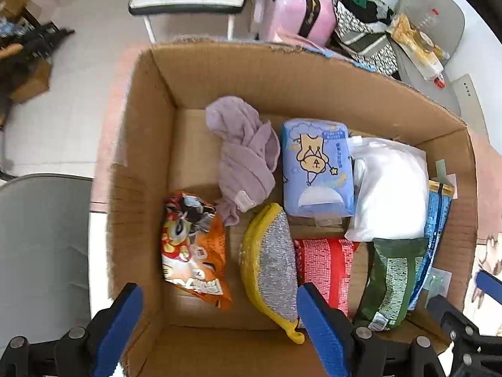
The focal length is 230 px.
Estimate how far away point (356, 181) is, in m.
0.206
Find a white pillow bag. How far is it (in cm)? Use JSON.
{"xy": [390, 188], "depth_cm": 17.6}
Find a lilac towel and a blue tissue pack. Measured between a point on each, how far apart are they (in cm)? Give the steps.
Lilac towel: at (243, 153), depth ≈ 19.4 cm
Blue tissue pack: at (317, 164), depth ≈ 20.7 cm
Offset in the image plane ≈ 7.5 cm
Depth offset = 20.7 − 19.4 = 1.3 cm
Total distance = √(offset in the image plane² + depth offset²) = √(7.5² + 1.3²) = 7.6 cm
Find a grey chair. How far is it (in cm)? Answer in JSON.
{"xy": [28, 260], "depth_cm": 19.5}
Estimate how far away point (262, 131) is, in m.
0.199
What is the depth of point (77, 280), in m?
0.264
